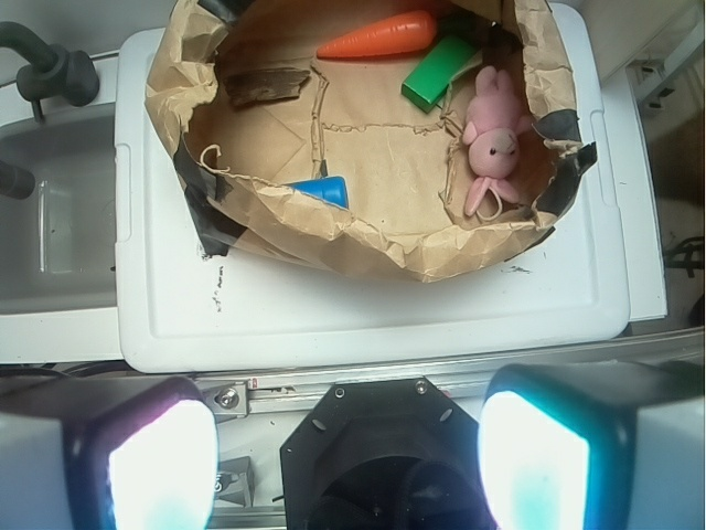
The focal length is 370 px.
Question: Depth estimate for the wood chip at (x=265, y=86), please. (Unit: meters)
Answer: 0.285 meters

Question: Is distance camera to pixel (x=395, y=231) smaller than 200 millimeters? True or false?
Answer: false

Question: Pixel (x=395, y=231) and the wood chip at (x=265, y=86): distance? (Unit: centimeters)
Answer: 15.5 centimeters

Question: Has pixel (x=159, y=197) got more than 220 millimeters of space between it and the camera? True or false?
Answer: true

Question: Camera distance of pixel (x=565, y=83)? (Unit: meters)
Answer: 0.187 meters

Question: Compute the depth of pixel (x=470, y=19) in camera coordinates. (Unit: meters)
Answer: 0.274 meters

